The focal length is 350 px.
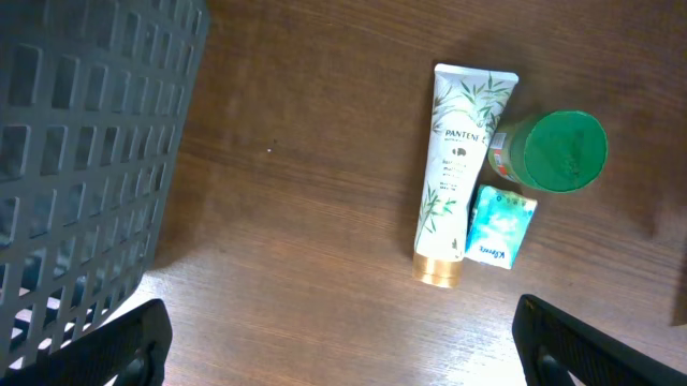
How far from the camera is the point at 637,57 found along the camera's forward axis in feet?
1.102

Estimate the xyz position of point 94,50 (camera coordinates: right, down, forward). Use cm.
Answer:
(-13.7, -7.8, 18.9)

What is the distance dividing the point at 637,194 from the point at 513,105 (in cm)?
16.0

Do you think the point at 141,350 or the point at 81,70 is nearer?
the point at 141,350

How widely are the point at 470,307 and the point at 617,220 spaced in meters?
0.178

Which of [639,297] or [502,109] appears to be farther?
[639,297]

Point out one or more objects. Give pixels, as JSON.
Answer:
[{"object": "dark mesh basket", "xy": [74, 161]}]

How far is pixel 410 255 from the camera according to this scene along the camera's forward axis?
0.379 meters

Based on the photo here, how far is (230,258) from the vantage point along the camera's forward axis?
388 mm

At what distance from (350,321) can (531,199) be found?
230mm

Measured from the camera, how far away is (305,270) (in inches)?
15.21

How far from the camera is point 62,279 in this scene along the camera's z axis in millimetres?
226

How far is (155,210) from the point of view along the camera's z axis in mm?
353

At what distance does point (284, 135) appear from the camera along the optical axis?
365mm

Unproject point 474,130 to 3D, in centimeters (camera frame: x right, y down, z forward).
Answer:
(12.0, -5.9, 32.0)

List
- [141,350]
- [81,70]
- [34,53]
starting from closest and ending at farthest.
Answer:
[141,350]
[34,53]
[81,70]

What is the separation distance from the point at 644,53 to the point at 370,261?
0.340 metres

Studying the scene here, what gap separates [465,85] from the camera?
0.329 m
